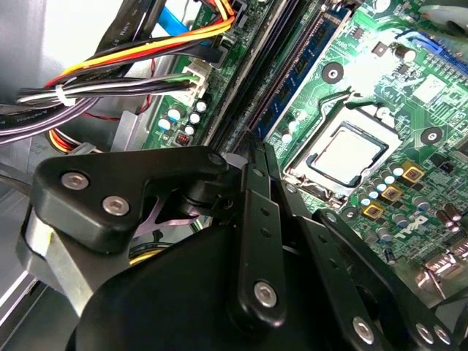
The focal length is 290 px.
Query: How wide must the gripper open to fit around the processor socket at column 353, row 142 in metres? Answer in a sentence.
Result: A grasp on the processor socket at column 353, row 142 requires a jaw opening of about 0.061 m.
